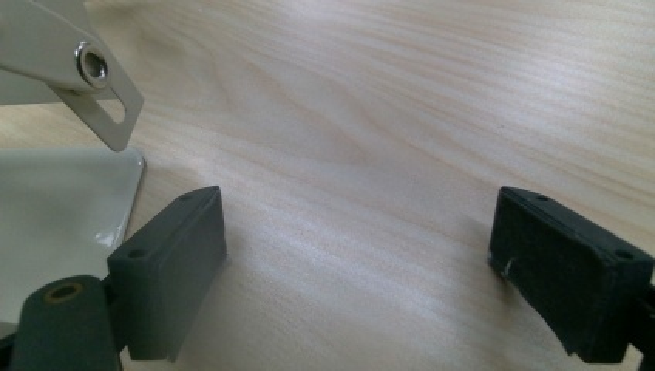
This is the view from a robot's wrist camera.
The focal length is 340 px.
[request] Between pixel [558, 163] and pixel [533, 322], what's the distance in centimetres? Reply in plain English.
[reply] About 5.6 centimeters apart.
[request] Distance of pixel [522, 147] from the lens in centimetres? Reply in plain English.
[reply] 11.9 centimeters or so.
[request] camera to pixel [584, 240] distance pls
Use centimetres. Reply in plain English.
[reply] Looks like 6.2 centimeters.
